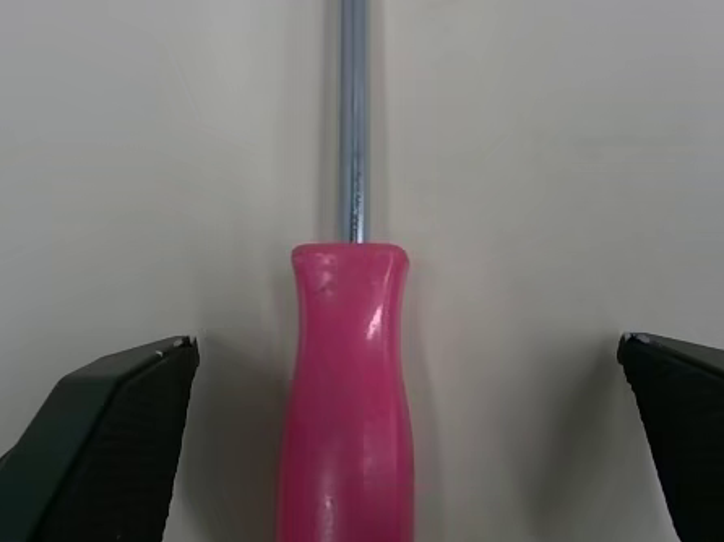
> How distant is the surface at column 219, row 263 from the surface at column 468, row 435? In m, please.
0.051 m
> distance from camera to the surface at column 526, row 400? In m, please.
0.101 m
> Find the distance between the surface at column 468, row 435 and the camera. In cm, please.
10.0 cm
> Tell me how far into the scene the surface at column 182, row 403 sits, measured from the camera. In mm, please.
88 mm
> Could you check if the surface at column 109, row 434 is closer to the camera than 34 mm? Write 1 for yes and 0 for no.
0
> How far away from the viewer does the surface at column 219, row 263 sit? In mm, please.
109 mm
